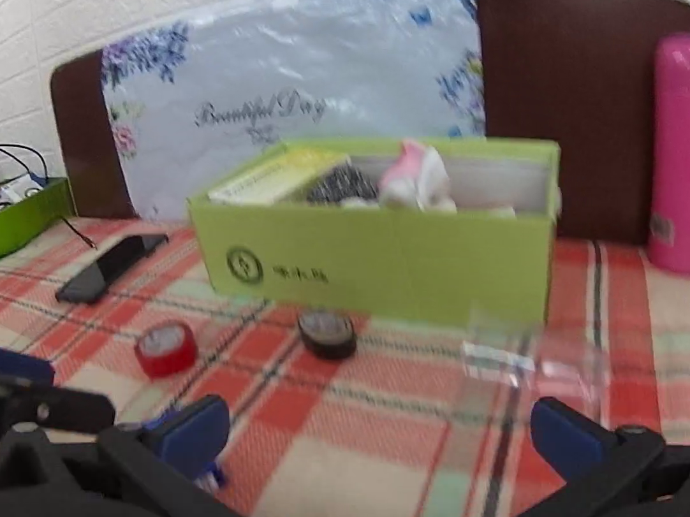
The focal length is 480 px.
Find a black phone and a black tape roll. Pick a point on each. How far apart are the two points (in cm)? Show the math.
Black phone: at (113, 268), depth ≈ 45.7 cm
Black tape roll: at (328, 334), depth ≈ 31.0 cm
Offset across the image ≈ 25.8 cm
Depth offset = 45.7 − 31.0 = 14.7 cm
Straight-line distance = √(offset across the image² + depth offset²) = √(25.8² + 14.7²) = 29.7 cm
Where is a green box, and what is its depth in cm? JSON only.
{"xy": [384, 266], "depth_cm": 32.0}
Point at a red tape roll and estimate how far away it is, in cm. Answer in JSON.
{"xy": [165, 349], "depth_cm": 30.9}
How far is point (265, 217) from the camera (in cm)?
33.4
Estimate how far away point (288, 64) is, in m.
0.441
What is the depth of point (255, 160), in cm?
43.6
